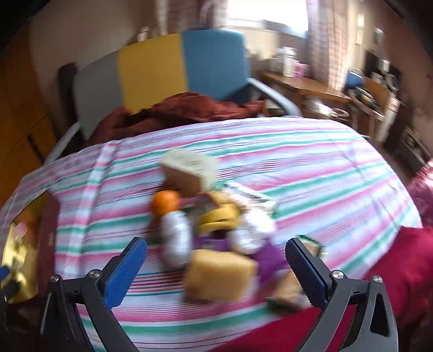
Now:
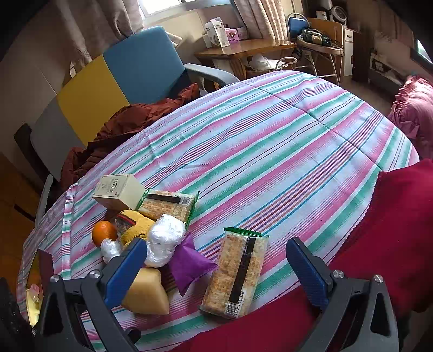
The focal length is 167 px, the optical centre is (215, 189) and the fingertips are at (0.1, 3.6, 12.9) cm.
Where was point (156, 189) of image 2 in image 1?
[235, 183]
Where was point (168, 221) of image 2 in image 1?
[263, 214]
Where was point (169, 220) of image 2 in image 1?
[262, 215]
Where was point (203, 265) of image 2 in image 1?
[282, 260]
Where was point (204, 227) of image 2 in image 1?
[280, 229]
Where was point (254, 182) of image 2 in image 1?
[317, 207]
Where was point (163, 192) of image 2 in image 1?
[244, 188]
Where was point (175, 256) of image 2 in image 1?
[264, 247]
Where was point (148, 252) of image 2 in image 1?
[239, 238]
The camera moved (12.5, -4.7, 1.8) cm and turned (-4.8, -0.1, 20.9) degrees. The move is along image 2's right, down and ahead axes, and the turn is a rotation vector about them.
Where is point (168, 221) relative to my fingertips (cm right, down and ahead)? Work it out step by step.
Match in image 1: (263, 214)
Lens distortion: small
Corrected for the turn = (263, 214) rotated by (4.8, 0.1, -20.9) degrees = (266, 181)
Shift in x = 266 - 168 = 98 px
Pixels from centre = 266 - 215 = 51 px
Depth = (focal length · move right - pixels from centre · move ahead) / shift = (167 · 12.5 - 51 · 1.8) / 98 = (2087.5 - 91.8) / 98 = 1995.7 / 98 = 20.4 cm
Right of the camera ≈ -6.0 cm
Down from the camera ≈ 4.0 cm
Offset = (right, down, depth) - fingertips = (-6.0, 4.0, 20.4) - (0.1, 3.6, 12.9) = (-6.1, 0.4, 7.5) cm
Between the fingers? no
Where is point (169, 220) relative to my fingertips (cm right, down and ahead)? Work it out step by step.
Match in image 1: (262, 215)
Lens distortion: small
Corrected for the turn = (262, 215) rotated by (4.8, 0.1, -20.9) degrees = (266, 183)
Shift in x = 266 - 169 = 97 px
Pixels from centre = 266 - 215 = 51 px
Depth = (focal length · move right - pixels from centre · move ahead) / shift = (167 · 12.5 - 51 · 1.8) / 97 = (2087.5 - 91.8) / 97 = 1995.7 / 97 = 20.6 cm
Right of the camera ≈ -5.9 cm
Down from the camera ≈ 4.0 cm
Offset = (right, down, depth) - fingertips = (-5.9, 4.0, 20.6) - (0.1, 3.6, 12.9) = (-6.0, 0.4, 7.7) cm
Between the fingers? no
